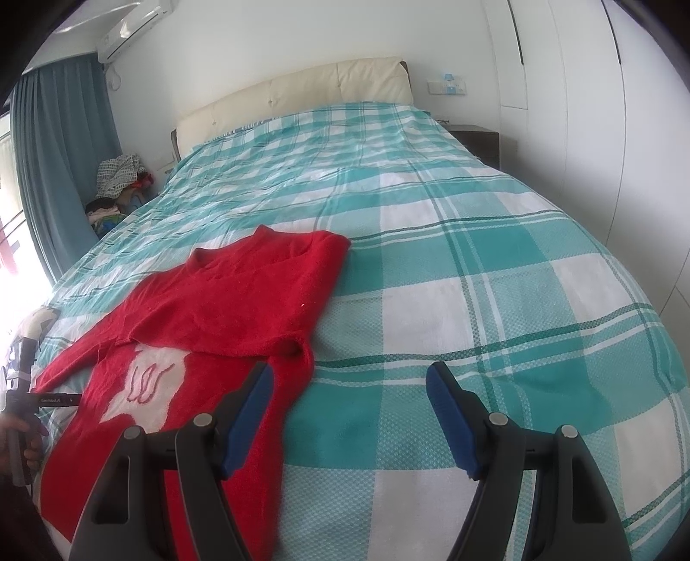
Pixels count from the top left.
**Question:** How far away from the viewer does the spot at (163, 139) sit, in cm? Leave out the unit.
**Answer:** 150.8

**Question:** how far away is the spot at (250, 469) from the spot at (276, 74)
Measure in cm. Leave out the unit.
**Answer:** 197.1

**Question:** Is the spot at (308, 427) nearer to the camera than the spot at (405, 355), or the other way round?
**Answer:** spot at (308, 427)

**Question:** Estimate the camera's range to the spot at (276, 74). Measure in cm. Leave out the unit.
**Answer:** 123.9

